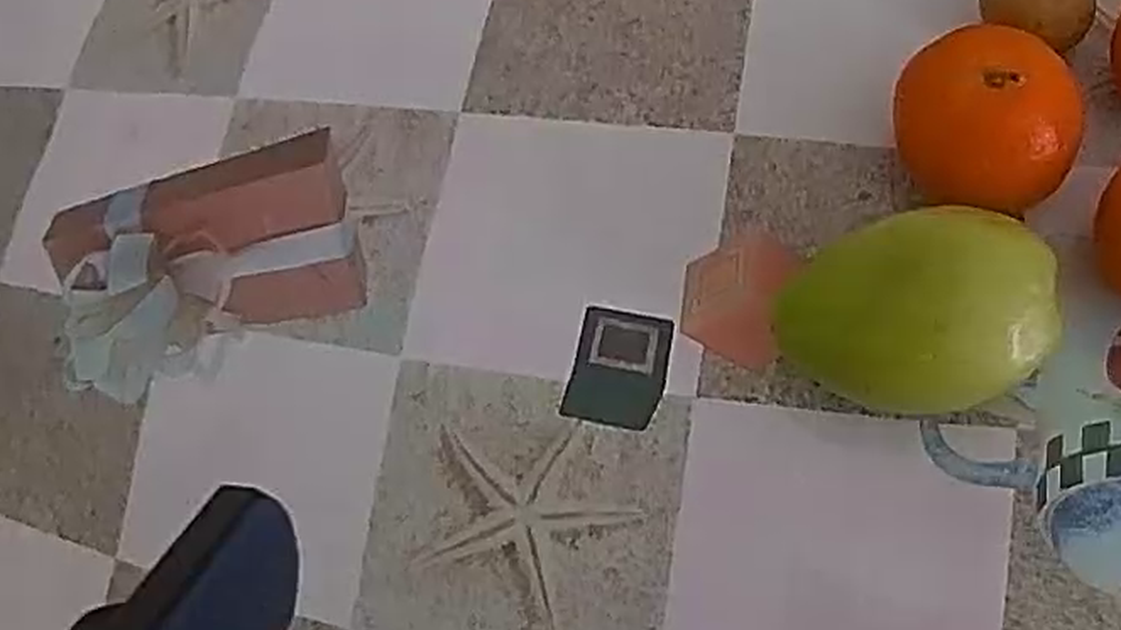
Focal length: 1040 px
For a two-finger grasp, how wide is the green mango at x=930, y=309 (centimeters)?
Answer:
roughly 3.8 centimeters
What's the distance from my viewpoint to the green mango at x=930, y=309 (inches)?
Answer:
roughly 7.2 inches
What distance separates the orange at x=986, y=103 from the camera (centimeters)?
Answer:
roughly 19.9 centimeters
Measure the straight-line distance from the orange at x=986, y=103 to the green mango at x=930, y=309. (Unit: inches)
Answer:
roughly 1.7 inches
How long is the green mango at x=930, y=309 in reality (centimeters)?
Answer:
roughly 5.4 centimeters
